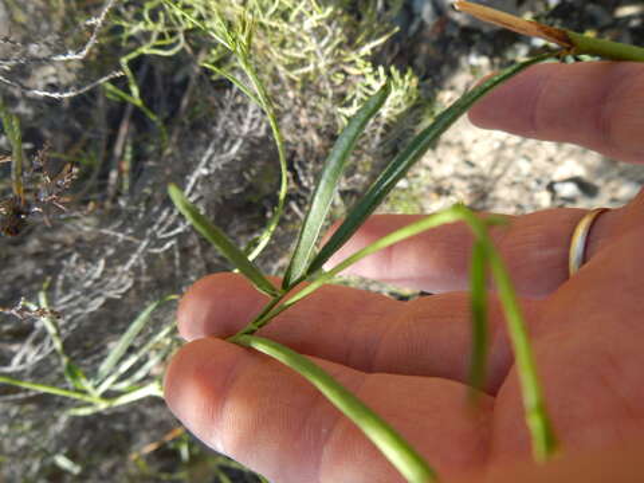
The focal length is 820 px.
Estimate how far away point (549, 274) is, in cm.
21.1
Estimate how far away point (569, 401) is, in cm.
15.8
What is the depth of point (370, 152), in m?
0.266
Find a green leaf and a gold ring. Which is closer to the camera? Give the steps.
Green leaf: at (409, 161), depth ≈ 15.9 cm
Gold ring: at (581, 239), depth ≈ 20.5 cm
Compare the depths: 15.9 < 20.5
Answer: green leaf
